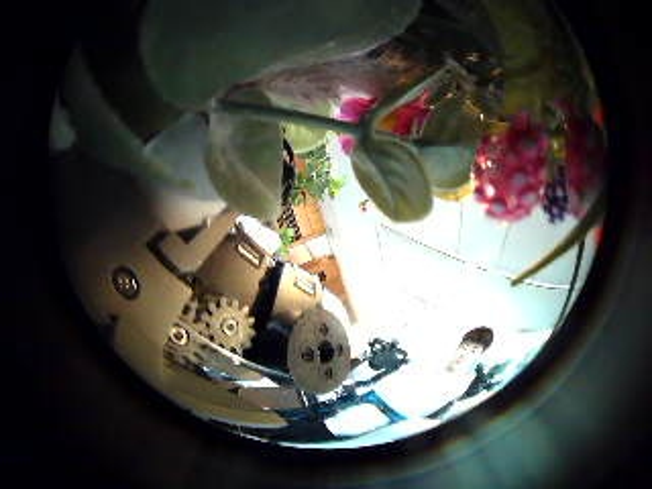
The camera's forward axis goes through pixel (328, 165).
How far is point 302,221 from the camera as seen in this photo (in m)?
5.727

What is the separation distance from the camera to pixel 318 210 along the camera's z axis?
5936mm

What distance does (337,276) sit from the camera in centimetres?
540.8
